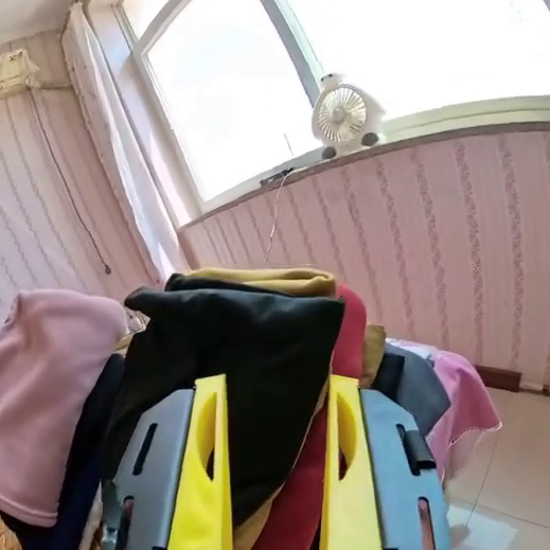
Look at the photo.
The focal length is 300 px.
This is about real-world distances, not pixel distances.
**What distance is there between point x=88, y=549 and point x=127, y=410? A rough figure will do.**
24 centimeters

**Compute the depth of point x=152, y=362 in camera coordinates. A rough figure will do.**
29 centimeters

**Quick one: depth of point x=388, y=535? A rough figure will do.**
5 centimeters

**what is distance of point x=88, y=549 to the camera
A rough figure will do.**
23 centimeters

**Which one is closer up, point x=272, y=402 or point x=208, y=348?**
point x=272, y=402

